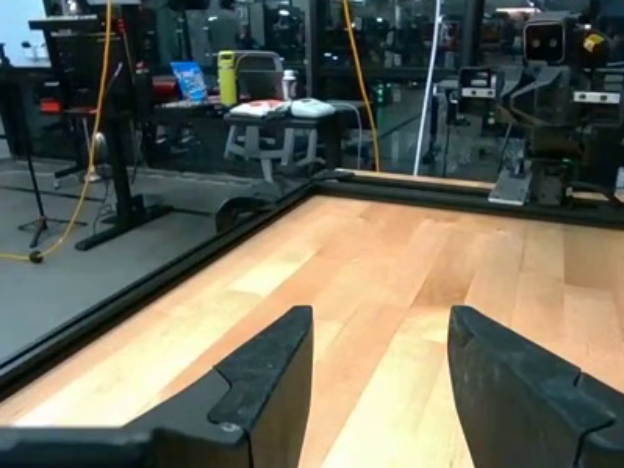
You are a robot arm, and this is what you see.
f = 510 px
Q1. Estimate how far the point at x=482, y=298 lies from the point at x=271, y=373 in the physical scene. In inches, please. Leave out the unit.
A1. 18.4

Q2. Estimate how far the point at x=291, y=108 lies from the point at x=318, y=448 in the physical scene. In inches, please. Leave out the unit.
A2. 86.2

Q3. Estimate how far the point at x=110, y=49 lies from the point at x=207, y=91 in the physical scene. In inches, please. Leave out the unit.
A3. 20.8

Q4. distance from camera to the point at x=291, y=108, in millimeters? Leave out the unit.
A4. 2387

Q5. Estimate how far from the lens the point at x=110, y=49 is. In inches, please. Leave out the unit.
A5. 89.8

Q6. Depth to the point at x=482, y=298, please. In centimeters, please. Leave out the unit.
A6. 50.2

